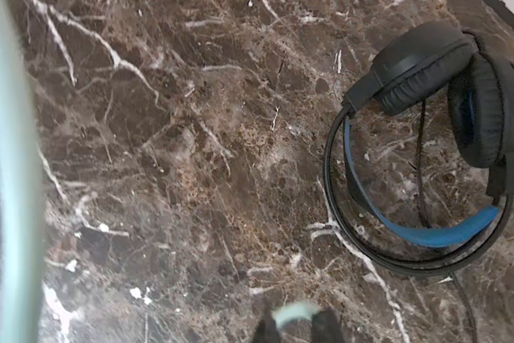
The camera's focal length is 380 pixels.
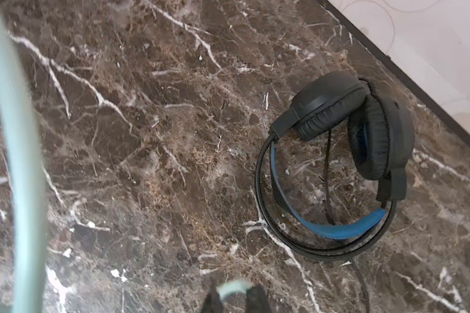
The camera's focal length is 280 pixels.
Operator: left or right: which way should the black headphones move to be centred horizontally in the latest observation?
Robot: left
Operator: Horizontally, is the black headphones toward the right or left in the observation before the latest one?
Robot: right
